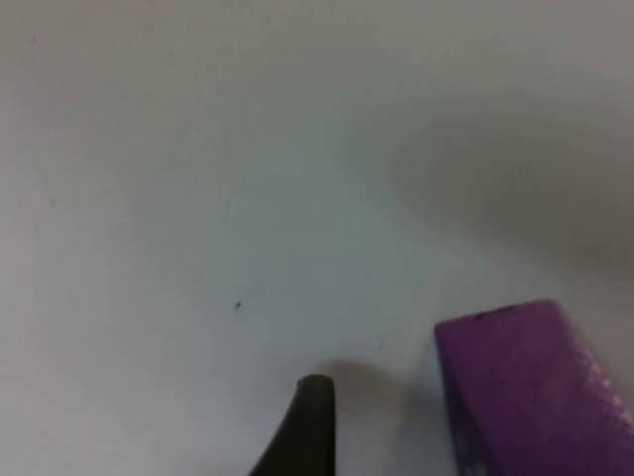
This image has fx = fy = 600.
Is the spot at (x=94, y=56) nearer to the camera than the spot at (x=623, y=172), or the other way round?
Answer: the spot at (x=94, y=56)
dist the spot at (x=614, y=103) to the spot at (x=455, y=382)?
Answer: approx. 7.4 cm
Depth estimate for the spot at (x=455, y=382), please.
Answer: approx. 12.5 cm
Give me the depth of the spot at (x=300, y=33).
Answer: approx. 12.6 cm
